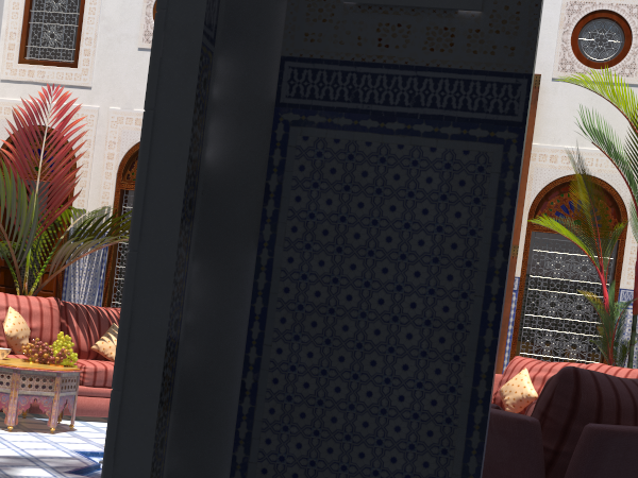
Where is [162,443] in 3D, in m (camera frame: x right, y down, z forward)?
(-0.30, 0.39, 1.75)

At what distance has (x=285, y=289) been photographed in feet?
5.80

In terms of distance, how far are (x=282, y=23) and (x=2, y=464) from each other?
8.20 feet

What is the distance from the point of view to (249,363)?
1.76 meters

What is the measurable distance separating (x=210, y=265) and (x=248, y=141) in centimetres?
25

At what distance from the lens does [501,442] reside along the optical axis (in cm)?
225

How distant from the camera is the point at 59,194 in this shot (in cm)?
598

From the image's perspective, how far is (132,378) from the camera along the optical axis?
1.51 metres

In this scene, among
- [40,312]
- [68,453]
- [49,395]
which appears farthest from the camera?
[40,312]

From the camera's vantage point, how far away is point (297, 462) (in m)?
1.72

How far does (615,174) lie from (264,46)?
4.78 meters

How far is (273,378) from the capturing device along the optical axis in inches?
68.9

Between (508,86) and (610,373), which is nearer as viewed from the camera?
(508,86)

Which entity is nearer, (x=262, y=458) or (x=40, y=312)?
(x=262, y=458)

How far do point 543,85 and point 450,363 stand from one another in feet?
16.3

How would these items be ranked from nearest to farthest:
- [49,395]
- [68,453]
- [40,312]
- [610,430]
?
[610,430], [68,453], [49,395], [40,312]

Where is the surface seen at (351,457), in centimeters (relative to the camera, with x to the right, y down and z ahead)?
(6, 41, 170)

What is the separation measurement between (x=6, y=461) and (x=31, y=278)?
6.00 m

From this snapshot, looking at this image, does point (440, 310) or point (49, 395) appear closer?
point (440, 310)

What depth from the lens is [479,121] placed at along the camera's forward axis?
5.68 ft

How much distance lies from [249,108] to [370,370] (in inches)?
21.8

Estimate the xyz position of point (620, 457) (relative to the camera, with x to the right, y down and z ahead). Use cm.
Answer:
(73, 53, 220)

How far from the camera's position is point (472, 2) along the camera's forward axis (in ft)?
5.74
